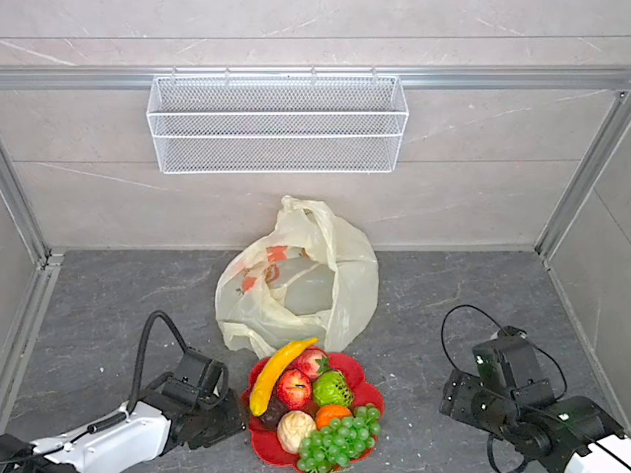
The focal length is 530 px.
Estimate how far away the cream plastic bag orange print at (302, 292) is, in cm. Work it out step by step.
Opposite edges: (247, 244), (356, 341)
Actual size ~ 30.1 cm
Size in pixels = sqrt((356 - 247)**2 + (341 - 244)**2) = 146 px
Depth = focal length * actual size / size in pixels = 530 * 30.1 / 146 = 109.3 cm
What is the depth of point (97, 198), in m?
1.14
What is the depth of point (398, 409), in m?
0.97
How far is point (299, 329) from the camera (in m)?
1.08
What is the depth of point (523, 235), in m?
1.25
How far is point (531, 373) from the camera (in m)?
0.60
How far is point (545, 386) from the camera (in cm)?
60.6
